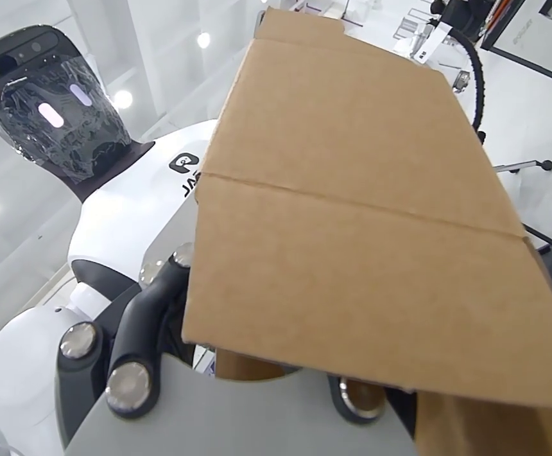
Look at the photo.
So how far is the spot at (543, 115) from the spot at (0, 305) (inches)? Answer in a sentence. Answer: In the real scene, the spot at (543, 115) and the spot at (0, 305) are separated by 286.3in, point to point.
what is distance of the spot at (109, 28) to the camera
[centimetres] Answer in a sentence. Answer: The spot at (109, 28) sits 396.2cm from the camera.
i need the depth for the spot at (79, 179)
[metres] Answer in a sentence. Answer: The spot at (79, 179) appears at a camera distance of 0.417m.
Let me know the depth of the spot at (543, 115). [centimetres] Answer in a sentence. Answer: Relative to the camera, the spot at (543, 115) sits at a depth of 202.2cm.
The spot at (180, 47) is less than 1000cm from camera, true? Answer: Yes.
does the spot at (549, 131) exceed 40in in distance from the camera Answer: Yes.
